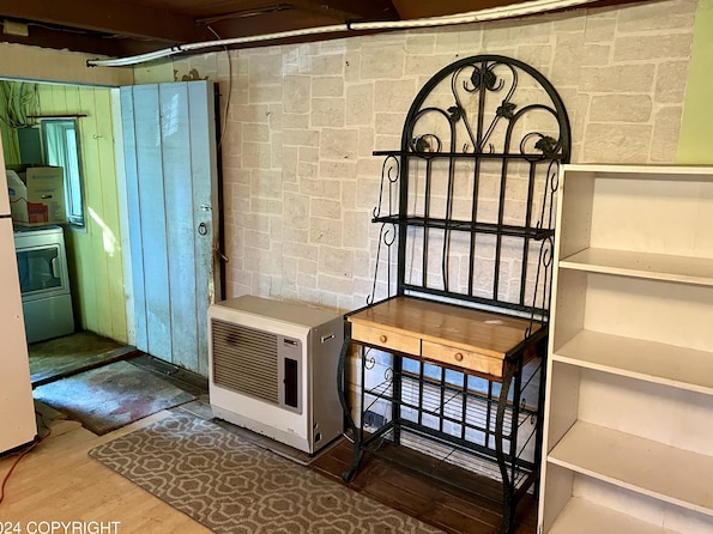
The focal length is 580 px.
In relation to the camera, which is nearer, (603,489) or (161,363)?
(603,489)

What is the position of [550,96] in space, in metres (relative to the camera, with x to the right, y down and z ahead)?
(0.78, -0.69, 2.33)

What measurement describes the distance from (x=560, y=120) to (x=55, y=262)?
4113 mm

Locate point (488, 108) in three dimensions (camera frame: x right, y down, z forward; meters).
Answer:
(0.58, -0.69, 2.53)

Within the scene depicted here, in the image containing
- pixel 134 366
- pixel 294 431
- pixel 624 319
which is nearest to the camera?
pixel 624 319

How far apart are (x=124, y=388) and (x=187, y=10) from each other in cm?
235

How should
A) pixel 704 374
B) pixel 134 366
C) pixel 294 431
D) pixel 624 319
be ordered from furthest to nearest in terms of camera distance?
pixel 134 366 > pixel 294 431 > pixel 624 319 > pixel 704 374

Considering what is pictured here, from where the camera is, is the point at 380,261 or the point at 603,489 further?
the point at 380,261

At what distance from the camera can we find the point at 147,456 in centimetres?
294

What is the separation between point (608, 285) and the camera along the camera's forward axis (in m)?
2.30

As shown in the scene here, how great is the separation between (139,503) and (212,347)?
0.93 metres

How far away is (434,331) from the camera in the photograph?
7.75ft

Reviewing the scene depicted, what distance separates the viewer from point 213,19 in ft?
10.7

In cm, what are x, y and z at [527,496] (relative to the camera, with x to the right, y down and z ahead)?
(79, 105, 266)

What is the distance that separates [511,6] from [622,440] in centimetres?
176

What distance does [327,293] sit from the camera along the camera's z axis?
10.7 feet

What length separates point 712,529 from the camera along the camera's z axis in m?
2.20

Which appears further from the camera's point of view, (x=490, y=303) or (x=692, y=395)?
(x=490, y=303)

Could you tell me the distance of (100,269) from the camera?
15.3 ft

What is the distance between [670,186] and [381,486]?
1789 millimetres

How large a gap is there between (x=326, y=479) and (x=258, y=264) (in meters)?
1.40

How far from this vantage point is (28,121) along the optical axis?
497cm

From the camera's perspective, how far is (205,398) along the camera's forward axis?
3622mm
